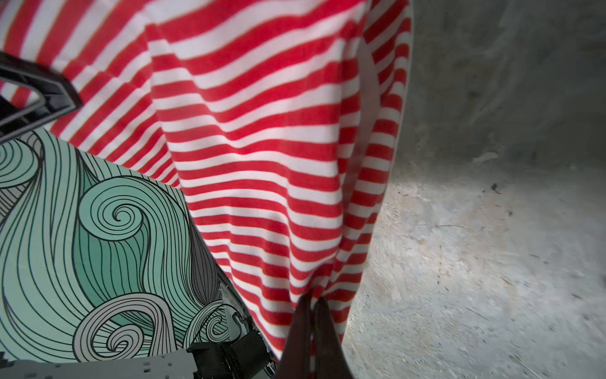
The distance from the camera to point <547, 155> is 4.0 in.
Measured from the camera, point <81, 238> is 18.2 in away.
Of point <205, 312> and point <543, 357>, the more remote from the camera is point <205, 312>.
